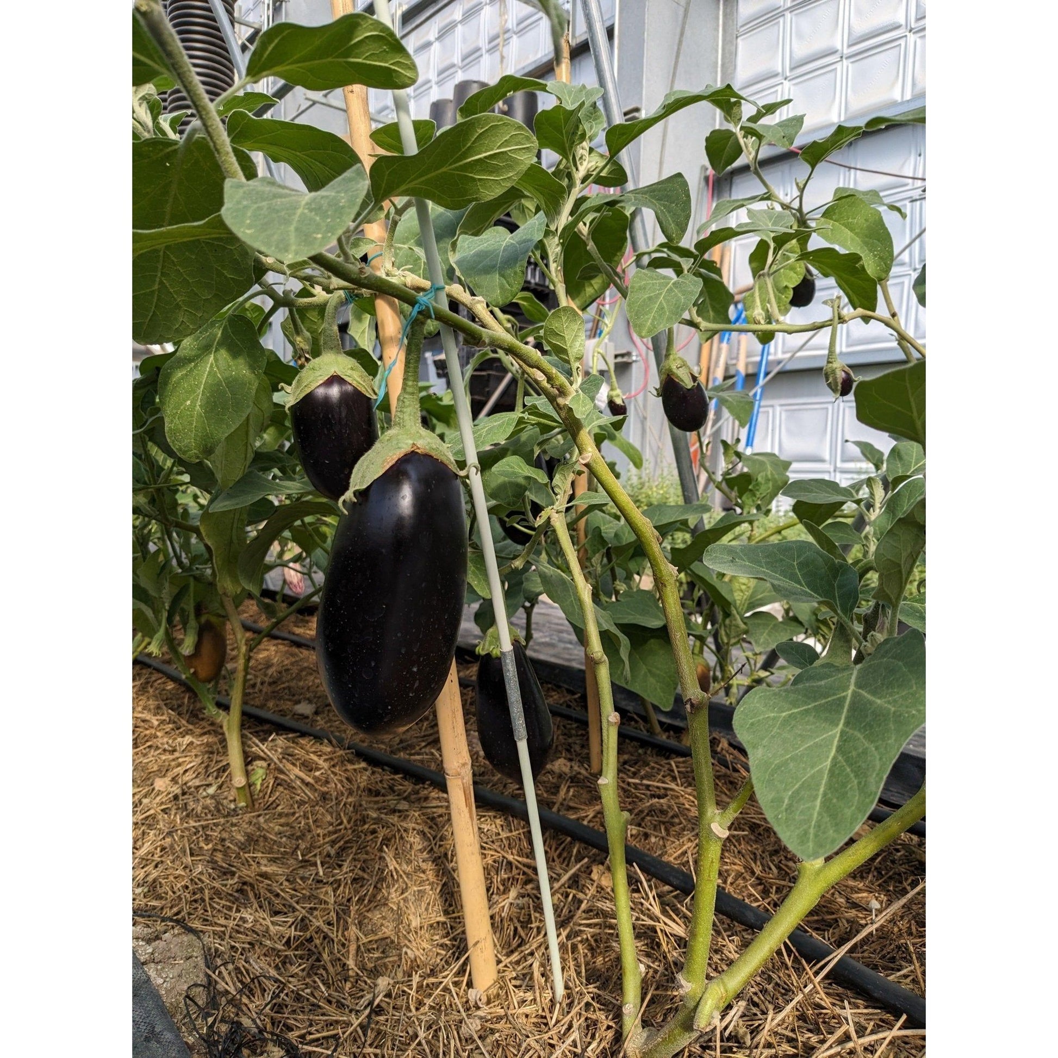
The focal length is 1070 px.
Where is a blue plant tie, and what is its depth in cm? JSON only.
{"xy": [415, 311], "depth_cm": 63.2}
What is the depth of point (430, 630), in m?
0.619
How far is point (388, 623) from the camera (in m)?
0.608
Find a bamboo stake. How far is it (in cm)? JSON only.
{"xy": [466, 833], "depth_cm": 83.7}
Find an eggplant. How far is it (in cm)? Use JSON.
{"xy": [392, 595], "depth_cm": 60.7}
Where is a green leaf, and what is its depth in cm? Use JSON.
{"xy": [832, 742], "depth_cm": 56.8}
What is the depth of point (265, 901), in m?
1.037
